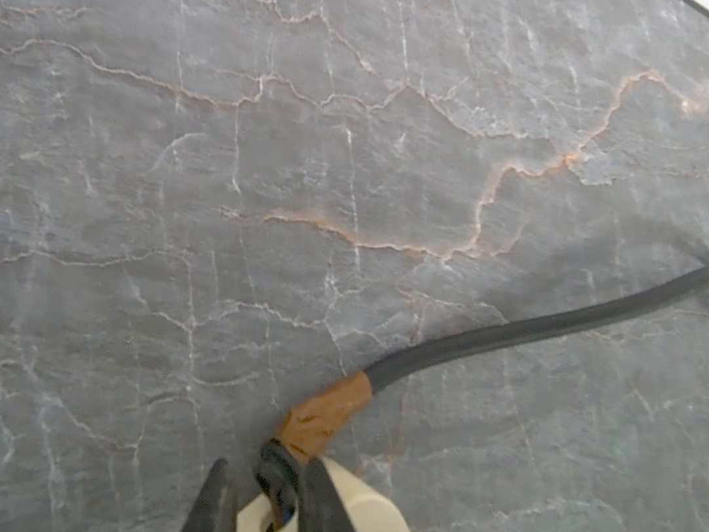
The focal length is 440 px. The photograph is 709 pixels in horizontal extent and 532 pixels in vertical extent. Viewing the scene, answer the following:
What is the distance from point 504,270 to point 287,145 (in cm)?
9.2

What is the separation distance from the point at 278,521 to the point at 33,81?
11.9 centimetres

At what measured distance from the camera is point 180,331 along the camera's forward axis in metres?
0.11

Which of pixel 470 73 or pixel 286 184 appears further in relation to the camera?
pixel 470 73

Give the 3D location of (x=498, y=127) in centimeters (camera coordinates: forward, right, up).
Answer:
(18.4, 5.4, 5.2)

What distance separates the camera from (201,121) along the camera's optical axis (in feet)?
0.40

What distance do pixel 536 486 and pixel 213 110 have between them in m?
0.16

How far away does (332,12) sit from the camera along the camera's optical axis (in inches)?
5.88

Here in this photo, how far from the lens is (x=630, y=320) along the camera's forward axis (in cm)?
20.9

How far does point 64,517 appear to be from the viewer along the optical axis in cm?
9.7

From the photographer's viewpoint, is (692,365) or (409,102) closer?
(409,102)

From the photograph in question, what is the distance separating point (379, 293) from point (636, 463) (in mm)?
125

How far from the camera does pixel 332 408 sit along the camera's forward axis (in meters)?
0.13

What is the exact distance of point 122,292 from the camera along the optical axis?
0.11 m

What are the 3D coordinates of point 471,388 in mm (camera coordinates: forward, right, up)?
(163, 37, -37)

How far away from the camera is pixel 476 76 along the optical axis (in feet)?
0.59

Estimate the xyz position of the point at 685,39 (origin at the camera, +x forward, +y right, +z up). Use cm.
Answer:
(26.2, 17.0, 11.4)

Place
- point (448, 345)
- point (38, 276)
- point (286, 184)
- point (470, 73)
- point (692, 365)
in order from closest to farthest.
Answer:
point (38, 276), point (286, 184), point (448, 345), point (470, 73), point (692, 365)

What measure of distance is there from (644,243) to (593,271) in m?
0.04

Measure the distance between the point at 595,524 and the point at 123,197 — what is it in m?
0.19

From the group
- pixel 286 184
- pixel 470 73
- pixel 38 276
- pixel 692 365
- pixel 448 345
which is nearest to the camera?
pixel 38 276

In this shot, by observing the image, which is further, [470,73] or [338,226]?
[470,73]

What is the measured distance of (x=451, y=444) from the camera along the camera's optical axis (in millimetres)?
156
